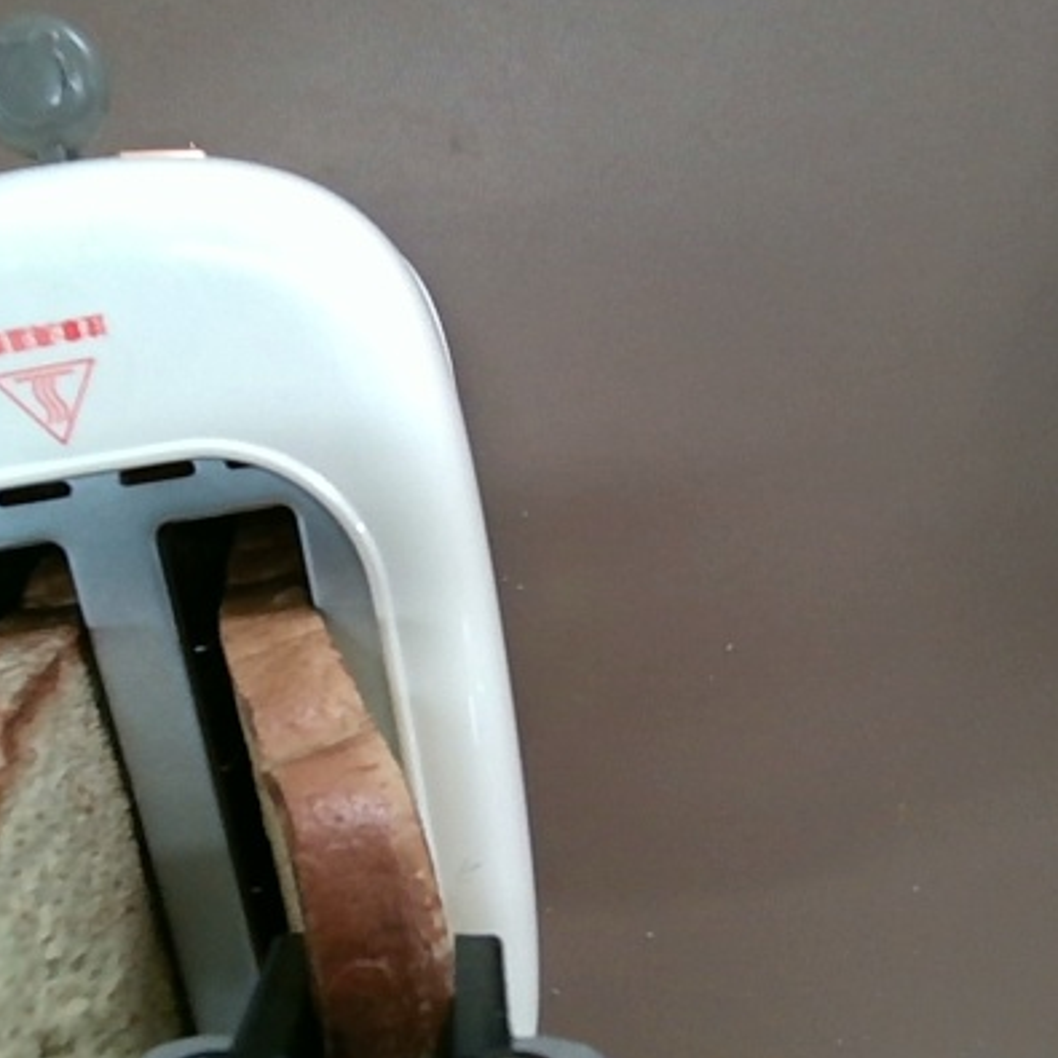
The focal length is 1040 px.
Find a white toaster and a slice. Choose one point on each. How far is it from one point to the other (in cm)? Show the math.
White toaster: pixel (119, 320), depth: about 16.9 cm
Slice: pixel (346, 845), depth: about 13.9 cm
Difference across the image: about 8.8 cm
Depth difference = 16.9 - 13.9 = 3.0 cm
Distance = sqrt(difference across the image^2 + depth difference^2) = sqrt(8.8^2 + 3.0^2) = 9.3 cm
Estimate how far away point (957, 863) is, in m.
0.394
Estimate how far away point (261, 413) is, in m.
0.175
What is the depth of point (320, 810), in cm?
14.1
